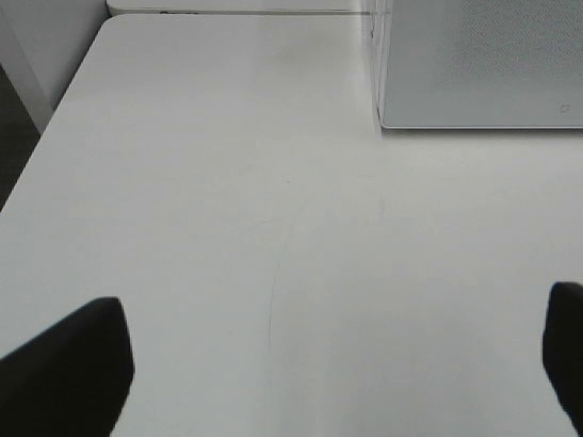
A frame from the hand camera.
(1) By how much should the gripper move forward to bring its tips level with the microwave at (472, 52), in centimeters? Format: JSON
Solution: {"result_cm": 40.8}
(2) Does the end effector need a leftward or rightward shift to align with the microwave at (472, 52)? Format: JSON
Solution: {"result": "right"}
